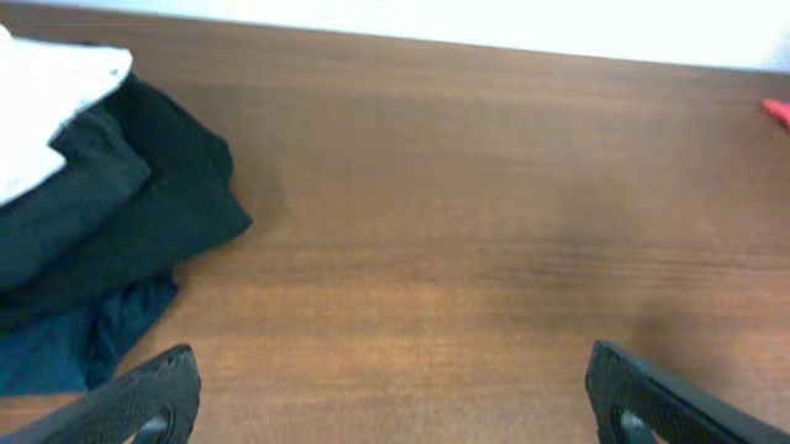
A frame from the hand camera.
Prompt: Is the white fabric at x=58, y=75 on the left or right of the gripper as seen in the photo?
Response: Left.

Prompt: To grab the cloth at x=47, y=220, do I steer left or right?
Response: Left.

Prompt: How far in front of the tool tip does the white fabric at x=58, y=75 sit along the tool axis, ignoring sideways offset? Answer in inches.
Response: 9.6 inches.

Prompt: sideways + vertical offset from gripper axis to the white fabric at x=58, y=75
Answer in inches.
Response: Left by 10.0 inches, up by 1.6 inches.

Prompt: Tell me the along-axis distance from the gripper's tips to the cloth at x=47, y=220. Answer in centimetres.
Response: 16.7 centimetres.

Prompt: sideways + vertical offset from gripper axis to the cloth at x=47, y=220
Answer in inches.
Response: Left by 9.2 inches, down by 1.7 inches.

